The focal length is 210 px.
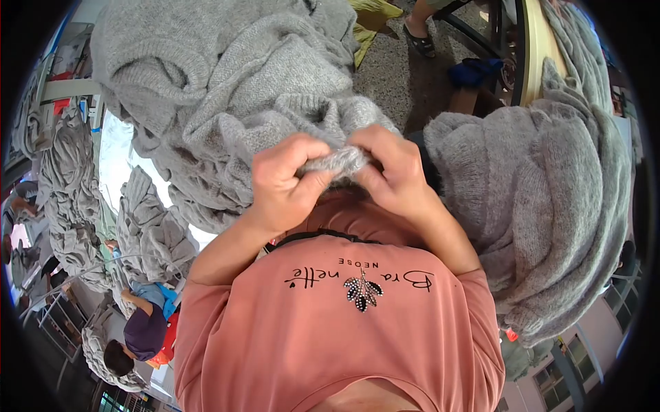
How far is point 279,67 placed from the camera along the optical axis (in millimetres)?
276

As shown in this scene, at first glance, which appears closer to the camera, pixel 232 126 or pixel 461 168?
pixel 232 126

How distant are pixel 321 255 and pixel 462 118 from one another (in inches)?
16.25

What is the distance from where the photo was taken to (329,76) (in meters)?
0.32

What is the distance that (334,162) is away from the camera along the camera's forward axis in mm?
171

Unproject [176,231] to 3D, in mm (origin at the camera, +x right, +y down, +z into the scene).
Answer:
(-911, 124, 1052)

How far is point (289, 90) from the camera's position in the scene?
29.3 cm

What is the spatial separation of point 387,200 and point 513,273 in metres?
0.29

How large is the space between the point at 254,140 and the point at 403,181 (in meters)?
0.17

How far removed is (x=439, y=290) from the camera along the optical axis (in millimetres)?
192

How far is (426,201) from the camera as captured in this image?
205mm

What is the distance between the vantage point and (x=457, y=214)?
334 mm

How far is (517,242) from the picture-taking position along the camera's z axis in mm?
207

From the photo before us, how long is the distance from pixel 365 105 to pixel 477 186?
22.1 centimetres

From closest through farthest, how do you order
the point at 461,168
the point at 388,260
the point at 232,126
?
1. the point at 388,260
2. the point at 232,126
3. the point at 461,168

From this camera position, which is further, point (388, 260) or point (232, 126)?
point (232, 126)

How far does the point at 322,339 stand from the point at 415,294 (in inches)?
3.97

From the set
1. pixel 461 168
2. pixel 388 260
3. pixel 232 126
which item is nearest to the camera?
pixel 388 260

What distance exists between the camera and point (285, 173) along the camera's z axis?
0.17 m

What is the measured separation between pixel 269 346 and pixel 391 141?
8.11 inches

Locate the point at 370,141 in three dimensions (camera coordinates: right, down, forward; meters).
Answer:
(0.037, -0.058, 0.168)

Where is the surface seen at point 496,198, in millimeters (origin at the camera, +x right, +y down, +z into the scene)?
(265, -19, 248)
